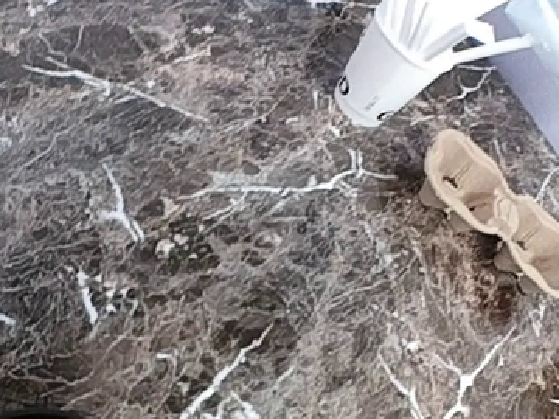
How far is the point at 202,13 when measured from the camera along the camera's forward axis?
0.537 m

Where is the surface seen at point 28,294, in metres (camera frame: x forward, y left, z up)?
(0.326, 0.167, -0.055)

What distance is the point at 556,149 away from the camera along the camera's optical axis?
0.794 m

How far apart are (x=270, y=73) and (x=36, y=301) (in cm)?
32.2

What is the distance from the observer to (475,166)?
54.2 centimetres

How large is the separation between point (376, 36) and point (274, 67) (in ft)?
0.385

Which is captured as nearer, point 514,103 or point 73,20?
point 73,20

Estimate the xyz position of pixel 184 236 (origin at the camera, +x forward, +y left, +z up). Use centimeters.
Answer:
(39.7, 7.2, -2.0)

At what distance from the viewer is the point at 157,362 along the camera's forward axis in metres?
0.342

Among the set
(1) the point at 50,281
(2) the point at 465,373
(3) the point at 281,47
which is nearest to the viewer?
(1) the point at 50,281

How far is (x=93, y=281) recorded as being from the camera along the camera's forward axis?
0.351m

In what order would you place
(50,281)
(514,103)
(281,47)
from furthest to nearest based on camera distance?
(514,103)
(281,47)
(50,281)

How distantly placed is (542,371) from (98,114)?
50.0 cm

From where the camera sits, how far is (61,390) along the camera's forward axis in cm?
30.5

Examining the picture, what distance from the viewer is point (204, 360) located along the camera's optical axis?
35.7cm

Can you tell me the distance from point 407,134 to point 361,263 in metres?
0.186

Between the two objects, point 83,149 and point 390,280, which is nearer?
point 83,149

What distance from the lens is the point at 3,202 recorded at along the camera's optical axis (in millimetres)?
349

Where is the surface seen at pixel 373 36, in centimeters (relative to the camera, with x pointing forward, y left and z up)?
(47.0, -8.9, 15.8)

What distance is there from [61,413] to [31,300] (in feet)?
0.473

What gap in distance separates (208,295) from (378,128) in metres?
0.278

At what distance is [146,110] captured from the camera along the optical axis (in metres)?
0.442
